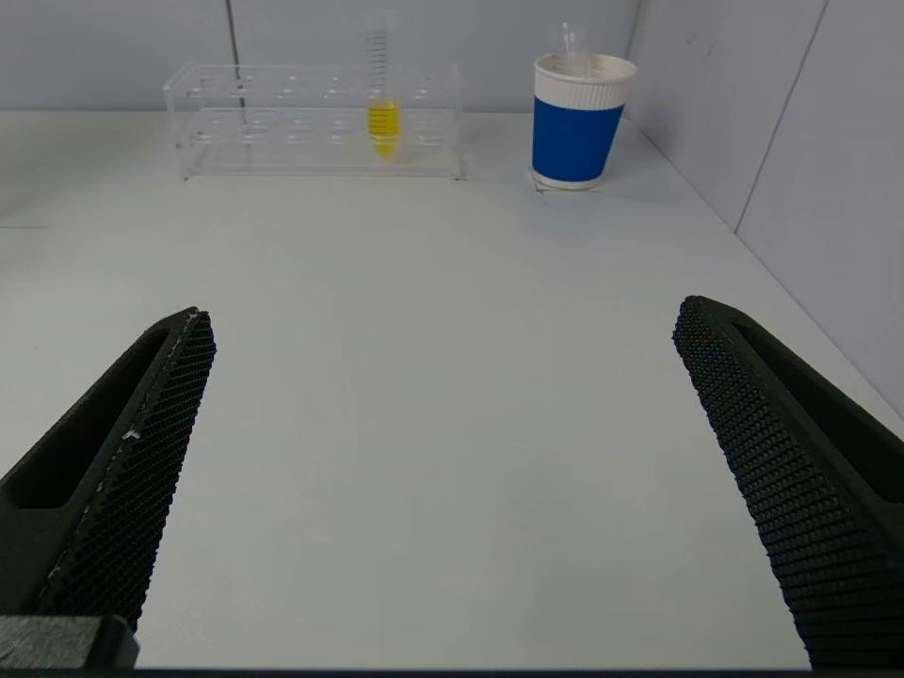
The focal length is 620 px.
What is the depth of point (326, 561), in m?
0.236
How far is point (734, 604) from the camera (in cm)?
22.3
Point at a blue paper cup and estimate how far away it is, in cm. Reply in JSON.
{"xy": [583, 81], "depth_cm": 44.1}
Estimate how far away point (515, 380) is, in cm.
32.0
